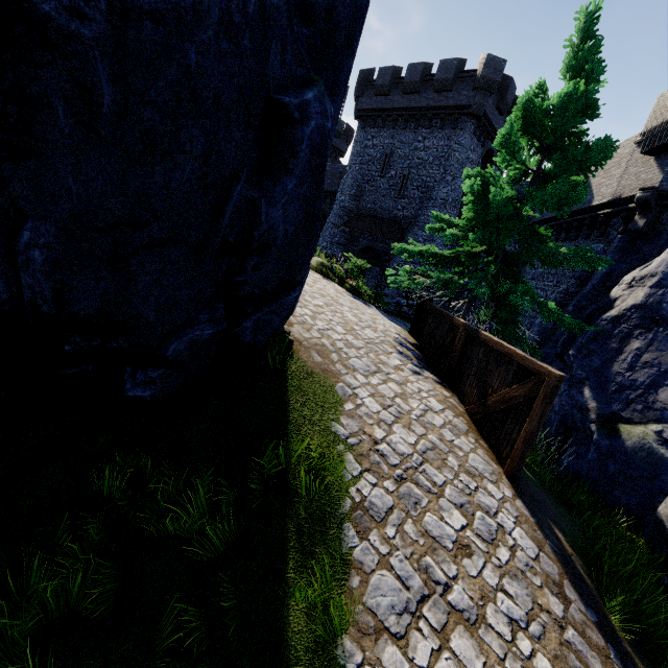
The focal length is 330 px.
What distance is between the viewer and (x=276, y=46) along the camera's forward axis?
2564 mm

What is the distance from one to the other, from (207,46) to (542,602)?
242 inches

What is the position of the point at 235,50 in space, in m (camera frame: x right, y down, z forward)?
(-0.68, -1.95, 2.30)

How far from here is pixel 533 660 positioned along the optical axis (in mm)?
3332

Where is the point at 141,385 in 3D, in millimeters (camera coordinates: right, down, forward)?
(-2480, 665, 4301)

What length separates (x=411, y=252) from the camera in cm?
1159

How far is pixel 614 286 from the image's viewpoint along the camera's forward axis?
11367mm

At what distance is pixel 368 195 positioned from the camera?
27625mm

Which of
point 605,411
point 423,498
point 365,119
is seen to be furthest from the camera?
point 365,119

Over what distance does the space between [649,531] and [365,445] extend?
6777 millimetres

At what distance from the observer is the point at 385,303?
1566cm

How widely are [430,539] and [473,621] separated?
2.72 ft

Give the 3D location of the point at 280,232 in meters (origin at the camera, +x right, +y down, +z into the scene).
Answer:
(-0.57, -1.08, 3.54)

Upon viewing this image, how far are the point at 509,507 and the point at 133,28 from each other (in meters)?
6.38

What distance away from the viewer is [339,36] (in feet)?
11.2

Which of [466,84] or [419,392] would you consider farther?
[466,84]

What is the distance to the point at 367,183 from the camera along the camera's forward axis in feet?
90.7

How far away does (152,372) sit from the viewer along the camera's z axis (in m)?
4.04

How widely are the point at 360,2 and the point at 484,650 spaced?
6641 millimetres

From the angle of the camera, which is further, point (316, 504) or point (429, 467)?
point (429, 467)

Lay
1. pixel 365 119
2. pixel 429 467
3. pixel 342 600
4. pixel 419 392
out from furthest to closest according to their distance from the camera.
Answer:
pixel 365 119, pixel 419 392, pixel 429 467, pixel 342 600

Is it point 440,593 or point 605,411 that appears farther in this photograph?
point 605,411

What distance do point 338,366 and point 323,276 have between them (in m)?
8.04
